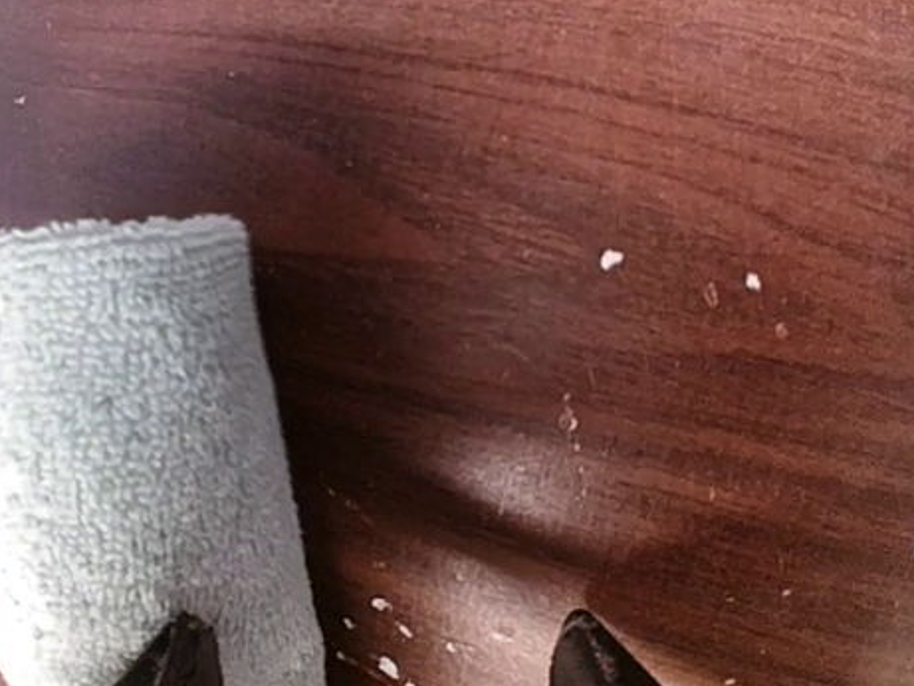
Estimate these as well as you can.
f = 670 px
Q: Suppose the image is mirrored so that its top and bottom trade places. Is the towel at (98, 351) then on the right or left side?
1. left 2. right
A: 1.
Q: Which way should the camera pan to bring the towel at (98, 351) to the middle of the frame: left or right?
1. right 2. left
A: 2.
